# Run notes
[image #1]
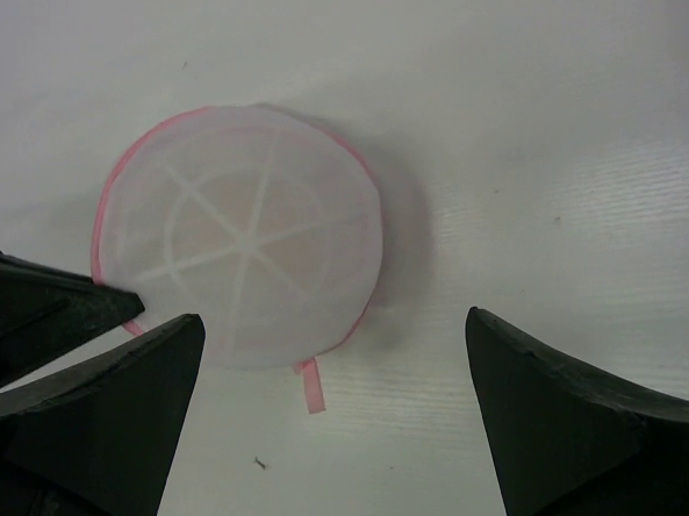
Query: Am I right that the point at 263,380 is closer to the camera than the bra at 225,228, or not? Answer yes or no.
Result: No
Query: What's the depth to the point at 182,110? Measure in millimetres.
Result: 402 millimeters
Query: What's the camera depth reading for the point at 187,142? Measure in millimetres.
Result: 264 millimeters
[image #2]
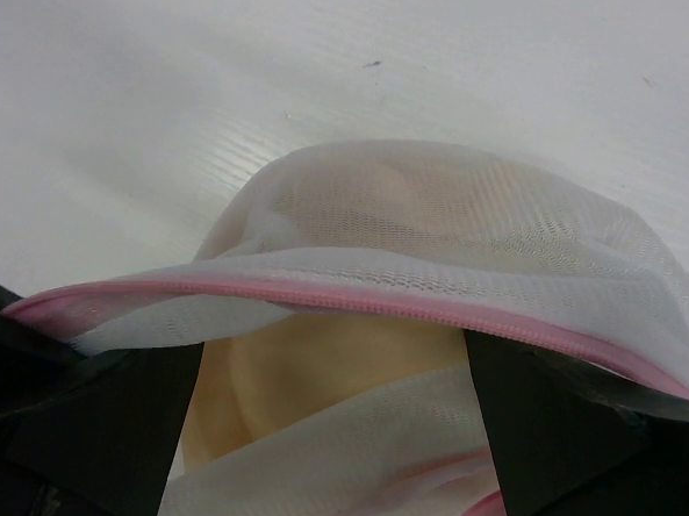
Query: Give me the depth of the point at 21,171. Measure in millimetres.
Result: 258 millimeters
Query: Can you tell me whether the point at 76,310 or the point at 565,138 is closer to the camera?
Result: The point at 76,310
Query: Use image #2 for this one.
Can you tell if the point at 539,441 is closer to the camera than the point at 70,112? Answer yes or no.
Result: Yes
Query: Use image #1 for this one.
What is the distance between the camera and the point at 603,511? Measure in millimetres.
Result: 70 millimeters
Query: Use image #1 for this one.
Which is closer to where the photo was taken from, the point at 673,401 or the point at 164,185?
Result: The point at 673,401
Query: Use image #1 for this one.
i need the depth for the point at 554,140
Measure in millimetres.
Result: 275 millimeters
